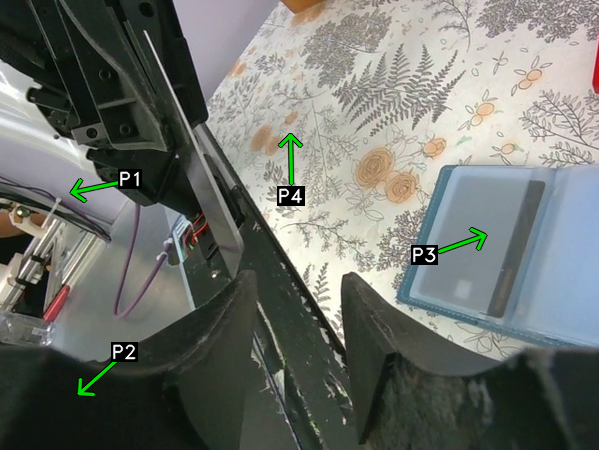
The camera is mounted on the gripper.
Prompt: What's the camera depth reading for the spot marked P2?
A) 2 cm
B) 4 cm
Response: B

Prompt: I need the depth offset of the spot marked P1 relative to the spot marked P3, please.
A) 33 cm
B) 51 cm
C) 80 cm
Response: B

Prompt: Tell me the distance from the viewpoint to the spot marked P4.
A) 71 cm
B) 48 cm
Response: B

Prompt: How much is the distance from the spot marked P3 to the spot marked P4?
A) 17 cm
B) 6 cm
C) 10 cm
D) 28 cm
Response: D

